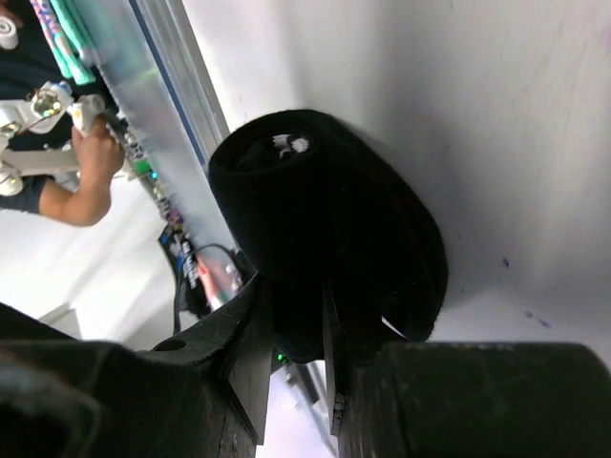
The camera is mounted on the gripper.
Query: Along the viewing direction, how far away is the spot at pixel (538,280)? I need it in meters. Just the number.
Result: 0.084
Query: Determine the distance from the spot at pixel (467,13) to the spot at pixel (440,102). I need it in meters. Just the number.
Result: 0.019
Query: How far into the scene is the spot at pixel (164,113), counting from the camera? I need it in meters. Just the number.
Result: 0.338
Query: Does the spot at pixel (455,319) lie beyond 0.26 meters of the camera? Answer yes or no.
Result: no
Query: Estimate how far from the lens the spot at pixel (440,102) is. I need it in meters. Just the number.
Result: 0.082
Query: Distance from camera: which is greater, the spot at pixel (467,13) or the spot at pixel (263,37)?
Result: spot at pixel (263,37)
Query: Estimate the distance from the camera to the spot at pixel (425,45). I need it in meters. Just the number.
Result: 0.078
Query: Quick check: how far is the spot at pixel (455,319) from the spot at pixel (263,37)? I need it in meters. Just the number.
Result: 0.116
